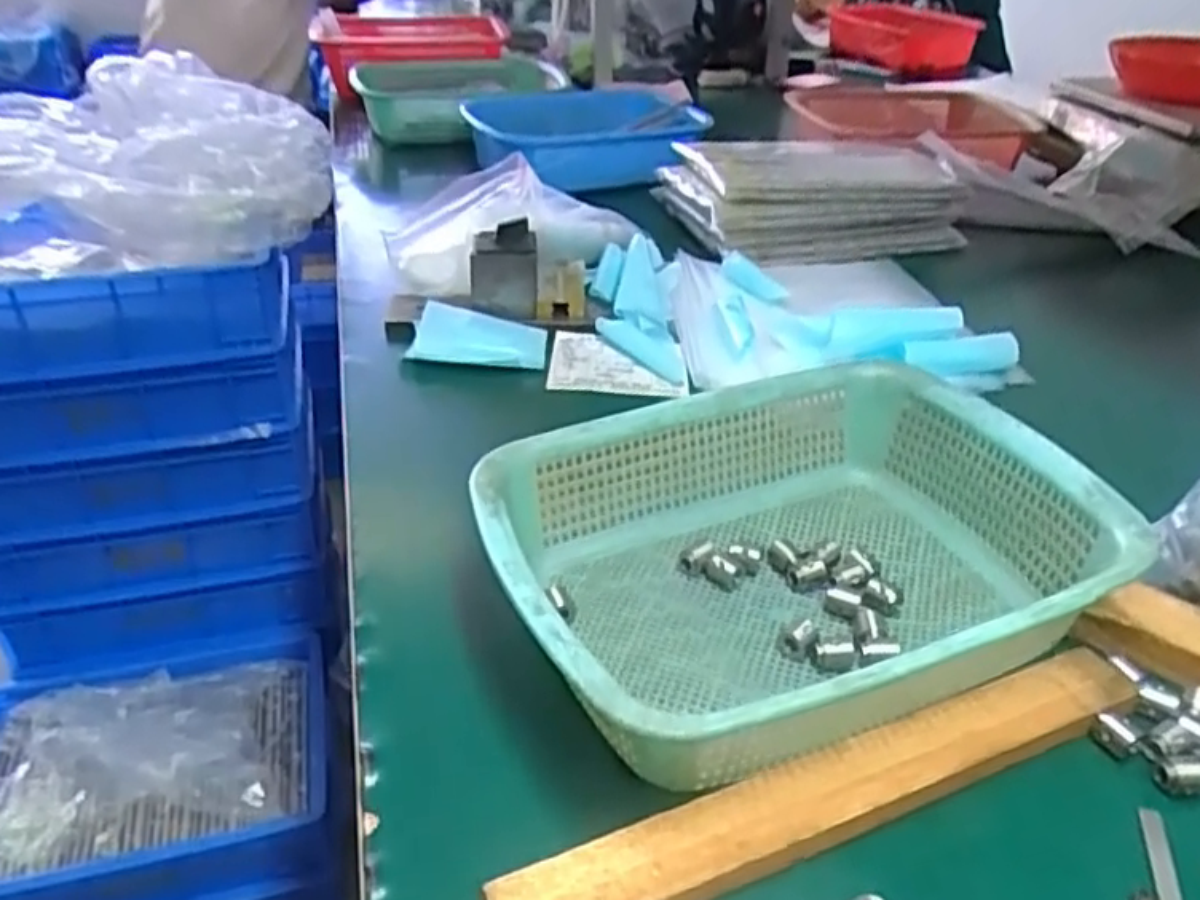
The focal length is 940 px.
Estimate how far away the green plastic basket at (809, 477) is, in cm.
48.3
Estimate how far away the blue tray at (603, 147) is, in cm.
119.9
